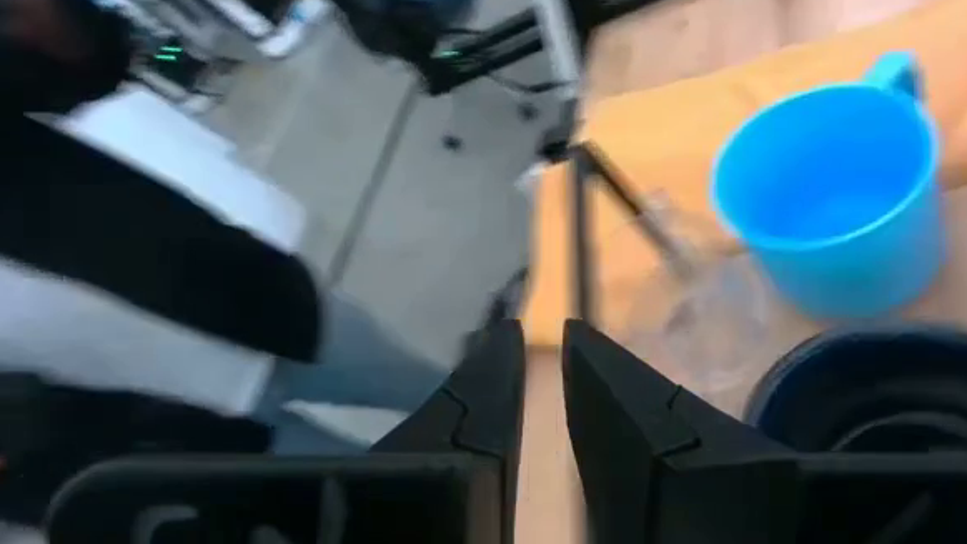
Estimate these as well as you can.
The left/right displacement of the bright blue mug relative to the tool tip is 16.0 cm right.
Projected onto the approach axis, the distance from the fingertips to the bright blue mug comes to 17.8 cm.
